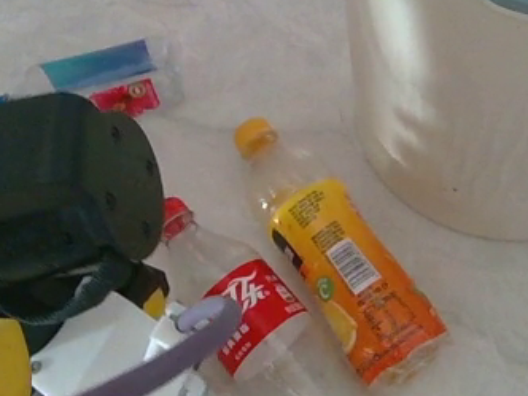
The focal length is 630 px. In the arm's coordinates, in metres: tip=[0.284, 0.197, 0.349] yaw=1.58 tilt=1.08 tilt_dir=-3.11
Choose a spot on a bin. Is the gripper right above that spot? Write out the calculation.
Bin: pixel (525, 115)
Where the gripper would land: below the picture
Error right in the picture ~ 0.108 m
Error up in the picture ~ 0.146 m
Picture right, in the arm's axes = (cos(yaw), sin(yaw)) = (cos(1.58), sin(1.58)) = (-0.009, 1.000)
Picture up, in the arm's axes = (-sin(yaw), cos(yaw)) = (-1.000, -0.009)
Move = error right * picture right + error up * picture up = 0.108 * (-0.009, 1.000) + 0.146 * (-1.000, -0.009) = (-0.147, 0.107) m
Goal = tip + move = (0.284, 0.197) + (-0.147, 0.107) = (0.137, 0.304) m
Distance to move = sqrt((-0.147)**2 + 0.107**2) = 0.182 m
Lined up (within 0.02 m)? 0.182 >= 0.02, so no
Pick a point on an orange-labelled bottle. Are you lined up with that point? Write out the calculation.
Orange-labelled bottle: pixel (344, 274)
Where the gripper would land: below the picture
Error right in the picture ~ 0.024 m
Error up in the picture ~ 0.117 m
Picture right, in the arm's axes = (cos(yaw), sin(yaw)) = (cos(1.58), sin(1.58)) = (-0.009, 1.000)
Picture up, in the arm's axes = (-sin(yaw), cos(yaw)) = (-1.000, -0.009)
Move = error right * picture right + error up * picture up = 0.024 * (-0.009, 1.000) + 0.117 * (-1.000, -0.009) = (-0.117, 0.023) m
Goal = tip + move = (0.284, 0.197) + (-0.117, 0.023) = (0.167, 0.220) m
Distance to move = sqrt((-0.117)**2 + 0.023**2) = 0.119 m
Lined up (within 0.02 m)? 0.119 >= 0.02, so no
